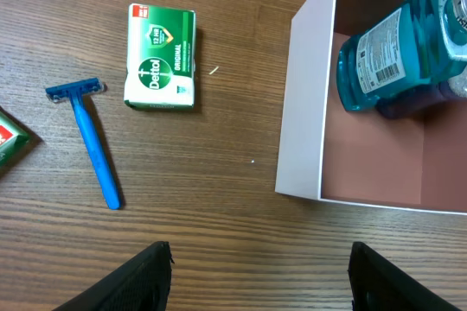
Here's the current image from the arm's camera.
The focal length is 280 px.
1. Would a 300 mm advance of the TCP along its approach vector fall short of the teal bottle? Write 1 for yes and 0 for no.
0
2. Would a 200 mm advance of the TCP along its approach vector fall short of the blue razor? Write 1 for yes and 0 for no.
0
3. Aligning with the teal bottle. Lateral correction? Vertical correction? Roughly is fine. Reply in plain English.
The gripper is lined up with the teal bottle once it moves 118 mm right and 49 mm up.
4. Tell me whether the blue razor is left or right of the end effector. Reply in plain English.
In the photo, the blue razor is found to the left of the gripper.
